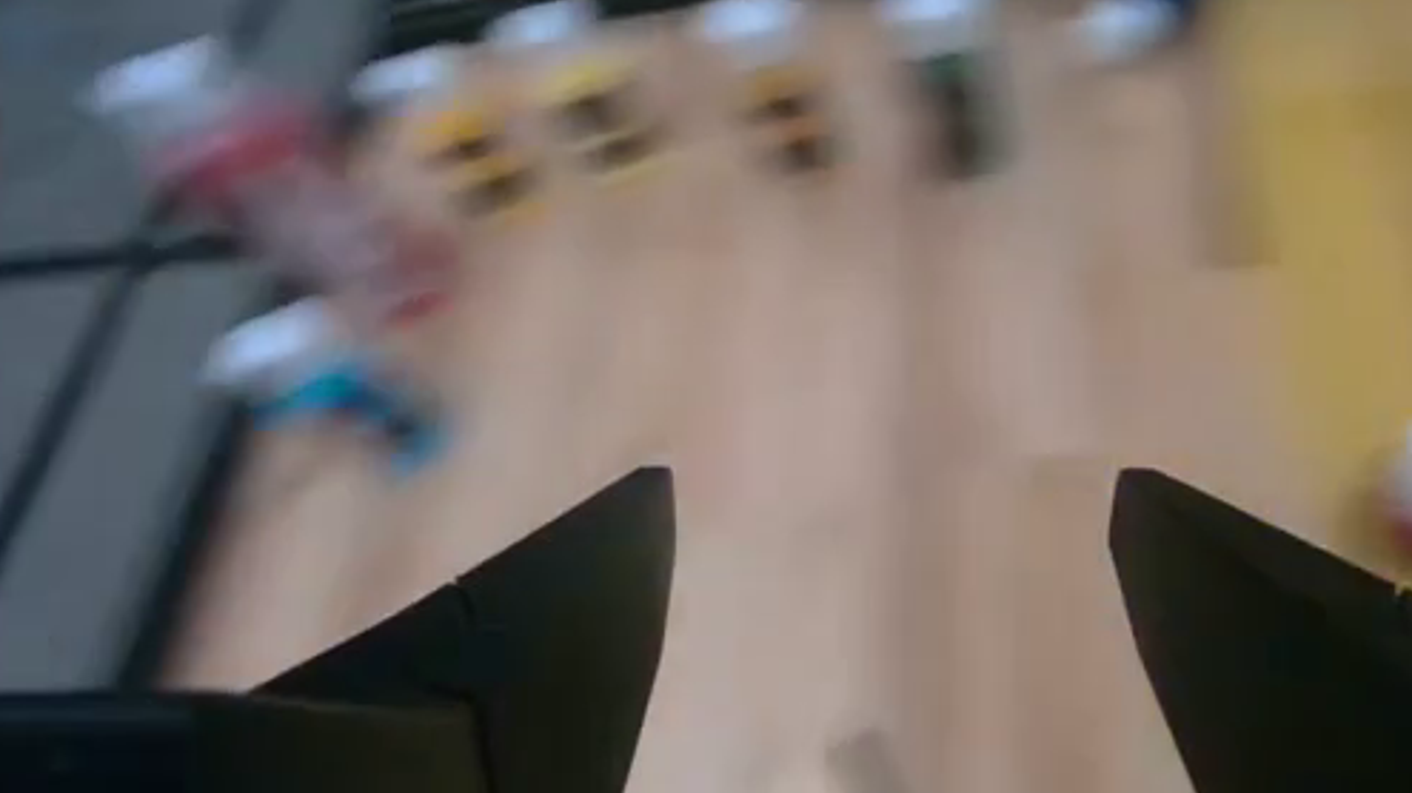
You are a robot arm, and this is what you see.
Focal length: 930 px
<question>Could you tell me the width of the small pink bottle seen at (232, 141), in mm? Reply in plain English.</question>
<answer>The real width of the small pink bottle seen at (232, 141) is roughly 60 mm.</answer>
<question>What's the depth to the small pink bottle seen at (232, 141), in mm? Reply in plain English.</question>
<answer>By my estimate, the small pink bottle seen at (232, 141) is 371 mm from the camera.</answer>
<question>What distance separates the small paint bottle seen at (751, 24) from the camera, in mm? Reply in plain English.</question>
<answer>The camera sees the small paint bottle seen at (751, 24) at a depth of 380 mm.</answer>
